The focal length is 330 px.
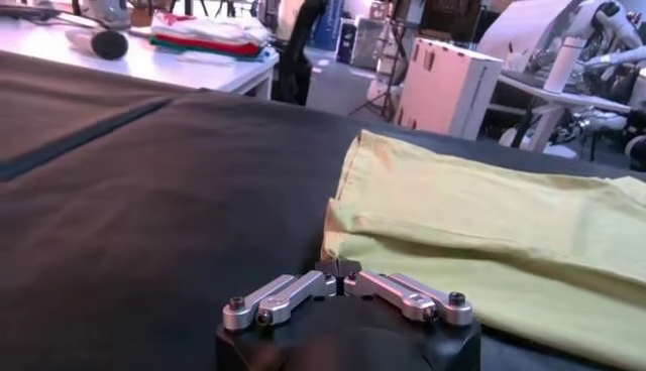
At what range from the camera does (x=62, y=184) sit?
27.6 centimetres

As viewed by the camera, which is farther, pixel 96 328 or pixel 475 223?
pixel 475 223

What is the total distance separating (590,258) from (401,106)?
155.5 centimetres

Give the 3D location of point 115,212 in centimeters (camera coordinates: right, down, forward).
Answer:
(-16.3, 2.0, 25.8)

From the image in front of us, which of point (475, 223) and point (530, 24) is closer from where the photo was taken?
point (475, 223)

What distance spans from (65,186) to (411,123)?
1.49m

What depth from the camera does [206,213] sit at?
27.7 centimetres

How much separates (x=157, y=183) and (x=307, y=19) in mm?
1503

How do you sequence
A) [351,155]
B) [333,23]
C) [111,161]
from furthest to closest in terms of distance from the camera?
[333,23] → [351,155] → [111,161]

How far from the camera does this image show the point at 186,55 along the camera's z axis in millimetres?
780

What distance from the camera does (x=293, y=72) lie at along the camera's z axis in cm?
180.5

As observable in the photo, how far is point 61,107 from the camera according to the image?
417mm

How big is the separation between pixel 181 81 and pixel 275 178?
40.1cm

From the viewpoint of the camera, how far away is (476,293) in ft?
0.84

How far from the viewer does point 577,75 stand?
230.8 cm

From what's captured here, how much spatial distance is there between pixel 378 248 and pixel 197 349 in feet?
0.52

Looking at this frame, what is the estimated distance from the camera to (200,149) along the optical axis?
1.233 ft

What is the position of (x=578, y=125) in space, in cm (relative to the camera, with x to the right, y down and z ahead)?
(148.2, -35.6, 190.6)

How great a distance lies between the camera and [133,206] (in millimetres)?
268

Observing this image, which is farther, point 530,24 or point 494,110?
point 494,110

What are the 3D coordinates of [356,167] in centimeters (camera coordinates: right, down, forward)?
(3.9, -2.2, 39.3)

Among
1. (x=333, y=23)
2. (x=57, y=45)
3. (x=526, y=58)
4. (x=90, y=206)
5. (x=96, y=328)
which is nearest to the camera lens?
(x=96, y=328)

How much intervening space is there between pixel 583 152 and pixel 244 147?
404.9 cm
